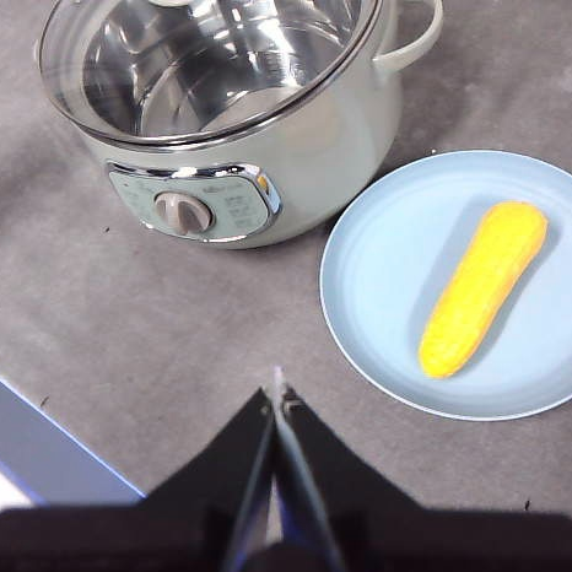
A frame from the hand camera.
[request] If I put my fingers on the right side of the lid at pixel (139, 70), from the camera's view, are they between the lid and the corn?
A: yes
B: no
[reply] A
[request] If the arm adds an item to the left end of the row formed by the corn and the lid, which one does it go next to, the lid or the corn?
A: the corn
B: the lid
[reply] B
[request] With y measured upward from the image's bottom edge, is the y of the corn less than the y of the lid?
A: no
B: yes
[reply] B
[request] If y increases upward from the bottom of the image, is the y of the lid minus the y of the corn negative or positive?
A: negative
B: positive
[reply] B
